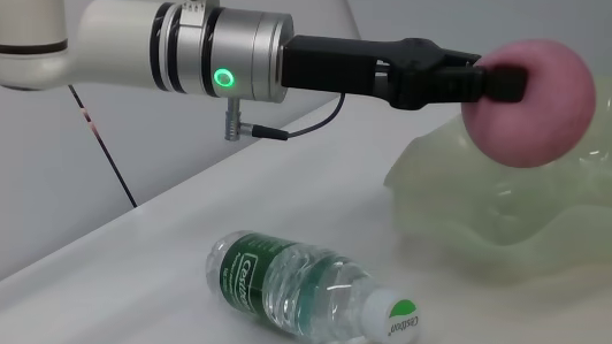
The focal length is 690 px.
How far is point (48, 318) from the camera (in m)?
0.676
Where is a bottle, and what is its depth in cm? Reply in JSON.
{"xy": [306, 290], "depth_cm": 43.0}
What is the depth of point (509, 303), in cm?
42.0
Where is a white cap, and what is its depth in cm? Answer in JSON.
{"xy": [390, 316], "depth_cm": 38.9}
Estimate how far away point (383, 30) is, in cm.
85.4
